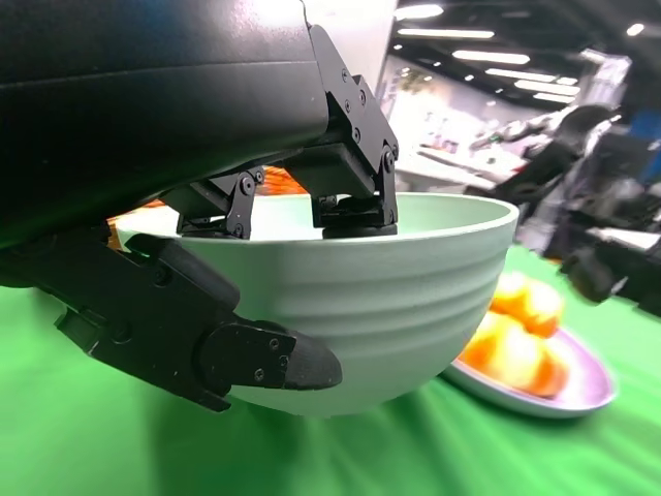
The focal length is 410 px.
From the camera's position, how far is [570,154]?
2001 mm

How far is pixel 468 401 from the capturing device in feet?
1.059

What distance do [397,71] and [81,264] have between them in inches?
223.09

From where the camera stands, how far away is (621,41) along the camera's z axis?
426.3 centimetres

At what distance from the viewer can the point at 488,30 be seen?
4746mm

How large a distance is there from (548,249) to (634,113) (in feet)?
9.419

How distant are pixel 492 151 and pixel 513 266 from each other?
2427 millimetres

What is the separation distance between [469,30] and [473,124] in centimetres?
109.9

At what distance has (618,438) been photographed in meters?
0.325

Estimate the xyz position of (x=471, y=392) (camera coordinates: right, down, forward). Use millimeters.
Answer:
(110, 117, 331)

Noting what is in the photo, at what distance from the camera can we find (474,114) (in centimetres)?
512.6

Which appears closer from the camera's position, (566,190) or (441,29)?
(566,190)

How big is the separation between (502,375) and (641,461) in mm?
117

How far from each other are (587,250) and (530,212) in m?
2.655

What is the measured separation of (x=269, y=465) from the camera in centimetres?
22.3

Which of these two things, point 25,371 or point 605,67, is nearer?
point 25,371

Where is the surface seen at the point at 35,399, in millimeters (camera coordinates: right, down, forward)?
(-169, 84, 223)

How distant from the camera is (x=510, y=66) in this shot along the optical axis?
4.796 m

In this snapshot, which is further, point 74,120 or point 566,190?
point 566,190

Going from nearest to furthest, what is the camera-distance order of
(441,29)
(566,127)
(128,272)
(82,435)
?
(128,272) < (82,435) < (566,127) < (441,29)

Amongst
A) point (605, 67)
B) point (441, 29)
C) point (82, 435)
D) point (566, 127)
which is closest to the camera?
point (82, 435)

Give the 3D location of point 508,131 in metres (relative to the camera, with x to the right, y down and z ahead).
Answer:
(1.058, -0.728, 2.494)

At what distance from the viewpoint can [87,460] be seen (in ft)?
0.654
